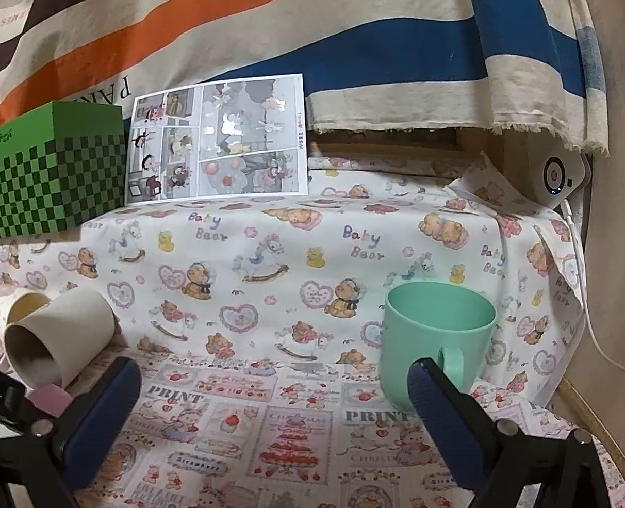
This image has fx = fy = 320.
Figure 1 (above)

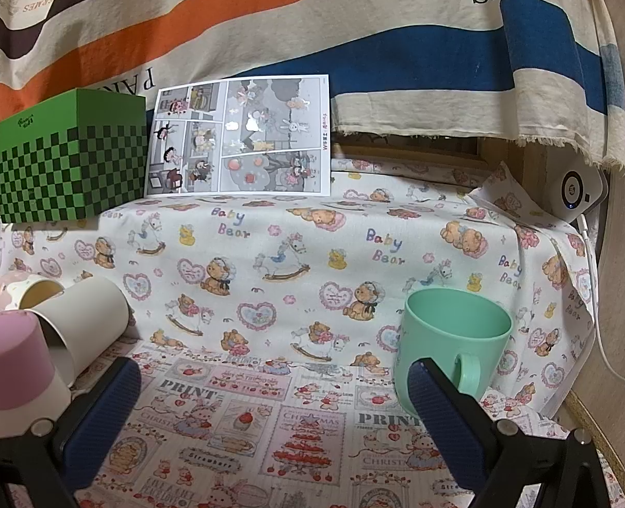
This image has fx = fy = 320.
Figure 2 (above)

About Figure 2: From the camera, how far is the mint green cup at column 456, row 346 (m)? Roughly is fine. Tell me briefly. Approximately 0.18m.
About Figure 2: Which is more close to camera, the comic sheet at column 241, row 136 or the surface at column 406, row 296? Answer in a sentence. It looks like the surface at column 406, row 296 is nearer.
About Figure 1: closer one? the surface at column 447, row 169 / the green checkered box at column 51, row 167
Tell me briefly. Going with the green checkered box at column 51, row 167.
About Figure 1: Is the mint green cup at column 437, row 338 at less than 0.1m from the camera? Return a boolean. false
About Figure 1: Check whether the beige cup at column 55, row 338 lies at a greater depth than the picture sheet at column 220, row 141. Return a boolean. false
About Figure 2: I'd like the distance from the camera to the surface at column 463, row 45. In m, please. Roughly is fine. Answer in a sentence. The depth is 0.23m.
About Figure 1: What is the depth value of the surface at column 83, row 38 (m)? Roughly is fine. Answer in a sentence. Its depth is about 0.25m.
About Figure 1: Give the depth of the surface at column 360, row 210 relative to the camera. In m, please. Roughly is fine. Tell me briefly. 0.26m or so.
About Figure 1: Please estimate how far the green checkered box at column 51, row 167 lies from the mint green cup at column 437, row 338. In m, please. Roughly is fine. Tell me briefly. Just about 0.35m.
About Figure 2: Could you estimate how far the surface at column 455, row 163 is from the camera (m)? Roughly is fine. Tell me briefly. Around 0.36m.
